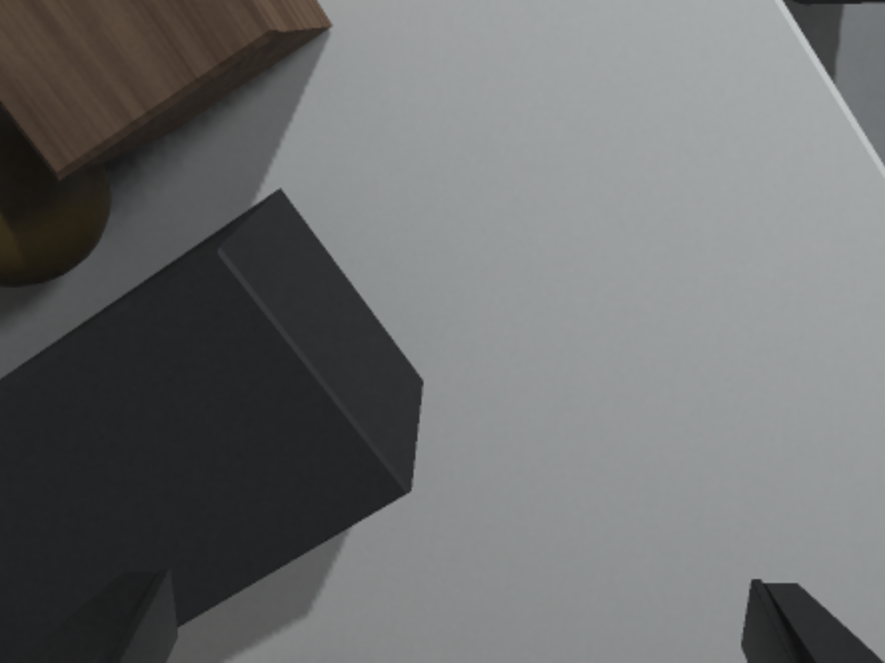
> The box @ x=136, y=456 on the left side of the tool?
Yes.
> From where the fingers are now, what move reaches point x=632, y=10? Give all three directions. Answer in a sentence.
Along the gripper's own axes, point x=632, y=10 is offset from the fingertips by 4 cm right, 8 cm up and 10 cm forward.
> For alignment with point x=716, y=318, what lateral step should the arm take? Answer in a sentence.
The arm's lateral step to align the jaws with point x=716, y=318 is 6 cm right.
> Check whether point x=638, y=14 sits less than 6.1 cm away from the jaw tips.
No.
